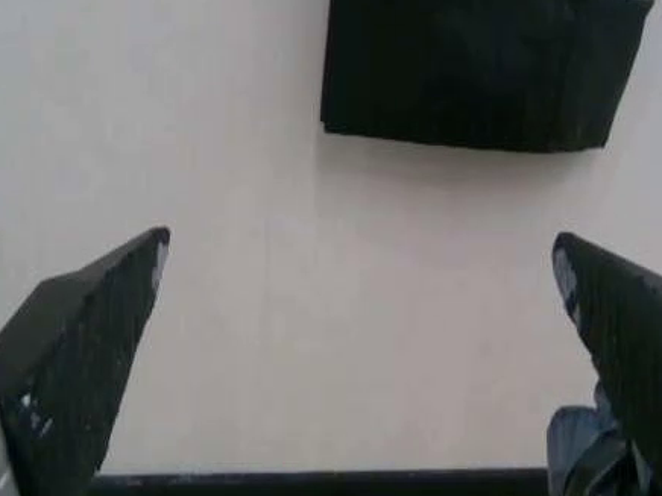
For my depth test, please say which of point (424,46) and point (137,472) is the farther object. -> The more distant is point (137,472).
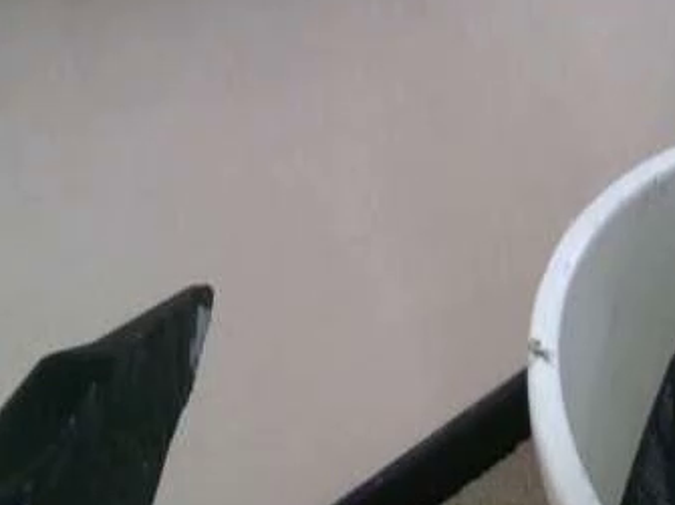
For my depth test, please say which of point (665,63) and point (625,330) is the farther object. -> The more distant is point (665,63).
